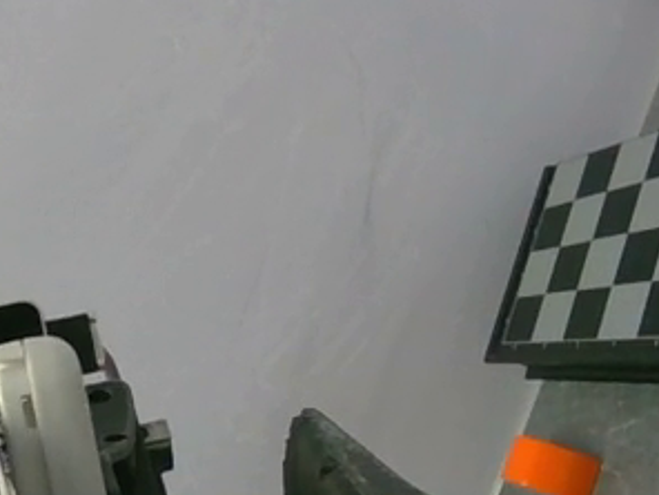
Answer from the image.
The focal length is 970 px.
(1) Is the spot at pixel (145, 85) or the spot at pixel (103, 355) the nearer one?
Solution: Looking at the spot at pixel (145, 85) and the spot at pixel (103, 355), the camera sits closer to the spot at pixel (103, 355).
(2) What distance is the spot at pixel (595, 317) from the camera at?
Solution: The spot at pixel (595, 317) sits 64.2 cm from the camera.
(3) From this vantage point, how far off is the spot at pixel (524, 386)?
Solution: The distance between the camera and the spot at pixel (524, 386) comes out to 75.2 cm.
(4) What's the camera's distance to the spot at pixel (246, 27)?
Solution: The estimated depth of the spot at pixel (246, 27) from the camera is 73.7 cm.
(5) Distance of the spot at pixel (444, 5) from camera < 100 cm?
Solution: Yes.
